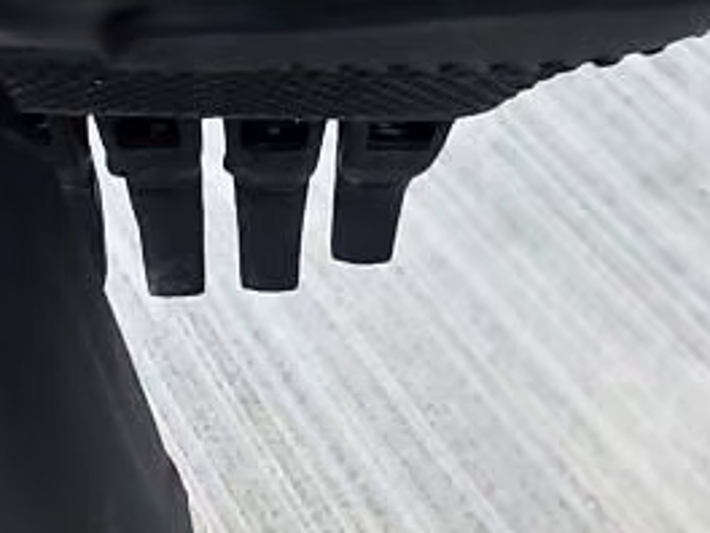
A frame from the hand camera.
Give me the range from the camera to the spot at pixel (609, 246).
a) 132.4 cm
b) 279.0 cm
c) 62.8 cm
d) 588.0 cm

c

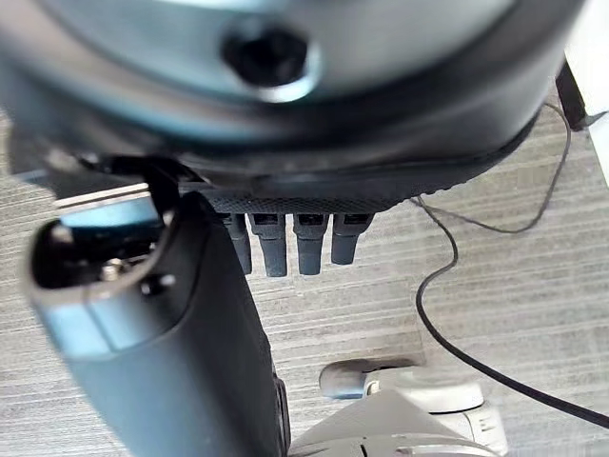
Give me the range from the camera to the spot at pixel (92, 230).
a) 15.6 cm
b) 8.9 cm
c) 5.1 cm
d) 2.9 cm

c

